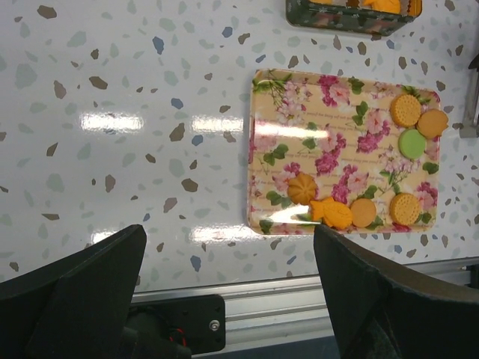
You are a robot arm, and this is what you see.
1. can you tell me if the tray located at (326, 127) is down or up from the orange cookie located at (363, 207) in the picture?
up
2. which way do i move the gripper sideways to line up with the orange cookie located at (363, 207)?
right
3. Is the tray located at (326, 127) to the left of the fingers? Write 1 for yes and 0 for no.
0
4. Does moving the gripper forward 34 cm result in the fingertips stopping short of the orange cookie located at (363, 207)? Write 1 for yes and 0 for no.
0
